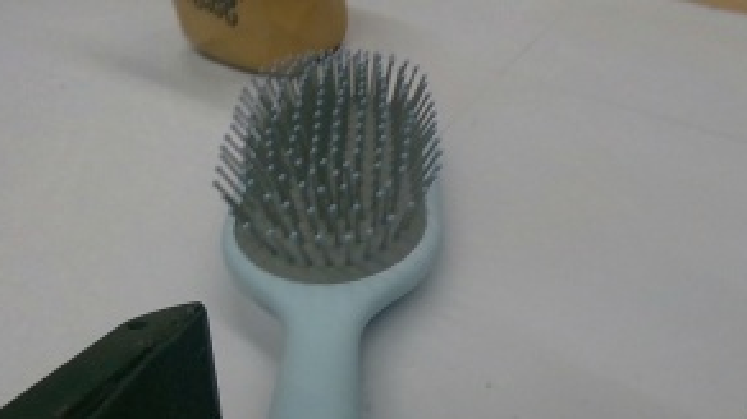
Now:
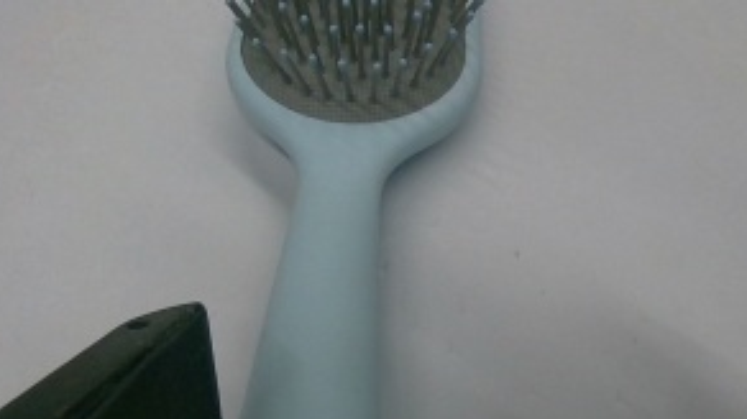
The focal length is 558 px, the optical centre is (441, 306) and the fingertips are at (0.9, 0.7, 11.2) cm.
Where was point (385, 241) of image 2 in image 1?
[365, 385]
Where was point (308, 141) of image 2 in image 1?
[293, 302]
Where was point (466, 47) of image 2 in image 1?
[426, 212]
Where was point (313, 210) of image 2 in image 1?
[299, 357]
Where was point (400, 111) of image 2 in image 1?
[372, 270]
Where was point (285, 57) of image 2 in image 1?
[271, 235]
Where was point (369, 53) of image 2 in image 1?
[342, 225]
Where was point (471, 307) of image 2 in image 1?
out of view
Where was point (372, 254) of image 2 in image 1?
[352, 397]
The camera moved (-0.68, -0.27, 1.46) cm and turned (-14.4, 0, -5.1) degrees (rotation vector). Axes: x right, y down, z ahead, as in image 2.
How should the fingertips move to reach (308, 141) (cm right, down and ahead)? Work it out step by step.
In image 1: (293, 302)
Lens distortion: small
Without the rotation = (293, 302) rotated by (14.4, 0, 5.1) degrees = (295, 145)
Parallax in x = 295 - 308 = -13 px
Pixels from centre = 295 - 441 = -146 px
Depth = (focal length · move right - pixels from centre · move ahead) / parallax = (558 · (-0.68) - (-146) · 1.46) / (-13) = (-379.44 - (-213.16)) / (-13) = -166.28 / (-13) = 12.8 cm
Right of the camera = (x - centre x) · depth / focal length = (308 - 441) · 12.8 / 558 = -3.1 cm
Down from the camera = (y - centre y) · depth / focal length = (141 - 306) · 12.8 / 558 = -3.8 cm
From the fingertips = (right, down, depth) - fingertips = (-3.1, -3.8, 12.8) - (0.9, 0.7, 11.2) = (-4.0, -4.5, 1.6) cm
Would closing now pinch that exact spot? no
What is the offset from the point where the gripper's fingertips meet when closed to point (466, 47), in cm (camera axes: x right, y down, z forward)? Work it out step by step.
In image 1: (426, 212)
Lens distortion: small
Without the rotation = (426, 212) rotated by (14.4, 0, 5.1) degrees = (440, 57)
Parallax in x = 440 - 466 = -26 px
Pixels from centre = 440 - 441 = -1 px
Depth = (focal length · move right - pixels from centre · move ahead) / parallax = (558 · (-0.68) - (-1) · 1.46) / (-26) = (-379.44 - (-1.46)) / (-26) = -377.98 / (-26) = 14.5 cm
Right of the camera = (x - centre x) · depth / focal length = (466 - 441) · 14.5 / 558 = 0.6 cm
Down from the camera = (y - centre y) · depth / focal length = (47 - 306) · 14.5 / 558 = -6.7 cm
From the fingertips = (right, down, depth) - fingertips = (0.6, -6.7, 14.5) - (0.9, 0.7, 11.2) = (-0.3, -7.4, 3.3) cm
Would closing now pinch that exact spot? no
